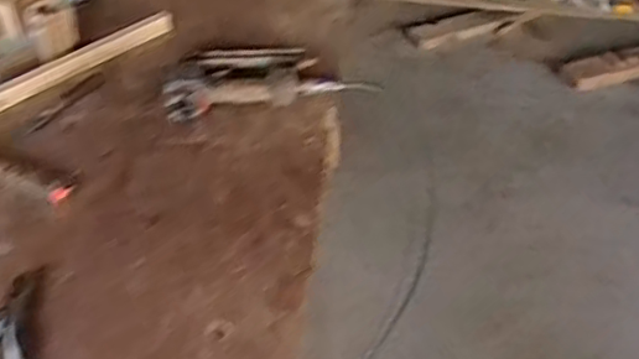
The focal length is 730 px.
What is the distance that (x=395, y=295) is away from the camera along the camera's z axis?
146.9 cm

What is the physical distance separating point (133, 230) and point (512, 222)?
3.268 feet

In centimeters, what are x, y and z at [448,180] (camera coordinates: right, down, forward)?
(32.2, 0.2, 183.1)

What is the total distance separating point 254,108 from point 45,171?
12.06 inches

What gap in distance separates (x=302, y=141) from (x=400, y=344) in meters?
0.68

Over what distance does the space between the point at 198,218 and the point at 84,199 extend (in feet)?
0.49

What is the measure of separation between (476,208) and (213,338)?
3.646 feet

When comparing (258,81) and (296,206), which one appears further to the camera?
(258,81)

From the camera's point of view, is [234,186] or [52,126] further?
[52,126]

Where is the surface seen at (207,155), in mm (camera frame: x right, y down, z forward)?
(-153, -33, 1002)

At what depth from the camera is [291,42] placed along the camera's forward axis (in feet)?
4.04

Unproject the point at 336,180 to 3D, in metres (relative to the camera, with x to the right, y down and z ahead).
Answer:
(0.049, 0.002, 2.172)

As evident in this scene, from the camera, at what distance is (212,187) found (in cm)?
96.6

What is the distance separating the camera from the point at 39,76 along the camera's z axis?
3.697ft

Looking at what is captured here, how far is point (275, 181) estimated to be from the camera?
3.227 ft

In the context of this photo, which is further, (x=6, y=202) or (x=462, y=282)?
(x=462, y=282)

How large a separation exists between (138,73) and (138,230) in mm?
360

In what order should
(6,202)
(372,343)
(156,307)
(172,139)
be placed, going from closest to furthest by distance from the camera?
(156,307) → (6,202) → (172,139) → (372,343)

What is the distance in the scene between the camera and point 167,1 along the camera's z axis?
4.398 ft

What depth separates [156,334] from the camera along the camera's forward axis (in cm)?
80.0

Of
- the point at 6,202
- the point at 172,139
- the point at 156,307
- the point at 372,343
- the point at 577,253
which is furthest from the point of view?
the point at 577,253

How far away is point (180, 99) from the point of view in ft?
3.42

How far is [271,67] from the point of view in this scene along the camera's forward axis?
1.13 meters
